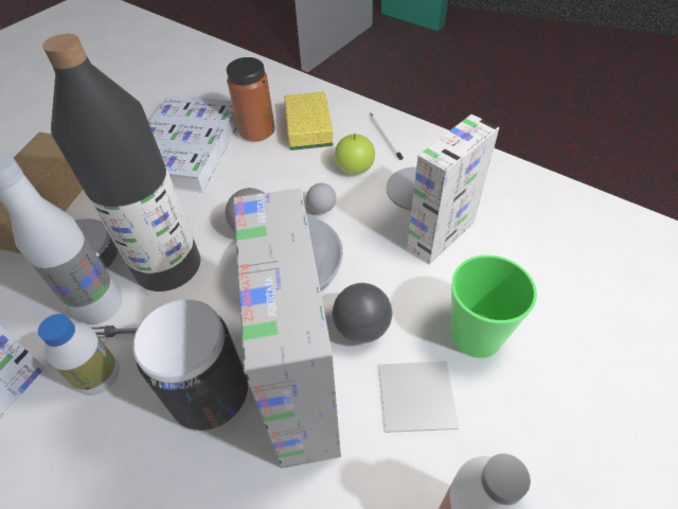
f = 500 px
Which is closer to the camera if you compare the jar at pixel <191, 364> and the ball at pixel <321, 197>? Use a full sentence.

Of the jar at pixel <191, 364> and the ball at pixel <321, 197>, the shallower in depth is the jar.

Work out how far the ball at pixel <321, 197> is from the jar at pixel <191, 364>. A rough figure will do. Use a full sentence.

The estimated distance from the jar at pixel <191, 364> to the ball at pixel <321, 197> is 32 cm.

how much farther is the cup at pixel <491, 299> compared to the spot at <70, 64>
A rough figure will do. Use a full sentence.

The depth of the cup at pixel <491, 299> exceeds that of the spot at <70, 64> by 15 cm.

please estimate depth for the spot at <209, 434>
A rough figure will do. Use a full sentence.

Relative to the camera, the spot at <209, 434> sits at a depth of 53 cm.

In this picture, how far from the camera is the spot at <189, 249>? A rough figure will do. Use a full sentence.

From the look of it, the spot at <189, 249> is 63 cm from the camera.

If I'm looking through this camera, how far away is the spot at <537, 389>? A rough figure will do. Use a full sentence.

The estimated depth of the spot at <537, 389> from the camera is 55 cm.

